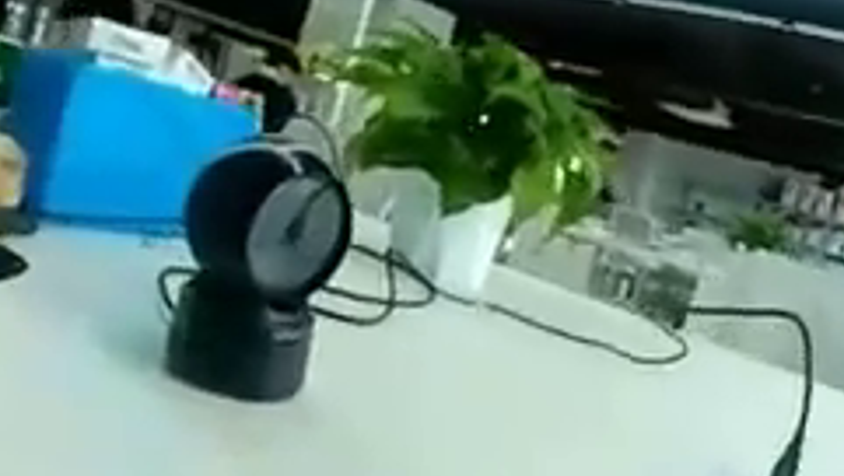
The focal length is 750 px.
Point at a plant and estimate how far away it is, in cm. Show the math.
Location: (471, 117)
Edges: (450, 212), (476, 39)
Apparent span = √((476 − 450)² + (212 − 39)²) = 175 px
Actual span ≈ 20.8 cm
Depth = focal length × actual span / apparent span = 750 × 20.8 / 175 = 89.1 cm
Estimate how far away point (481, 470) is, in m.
0.38
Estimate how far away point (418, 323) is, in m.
0.67
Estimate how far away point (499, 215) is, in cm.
90.5
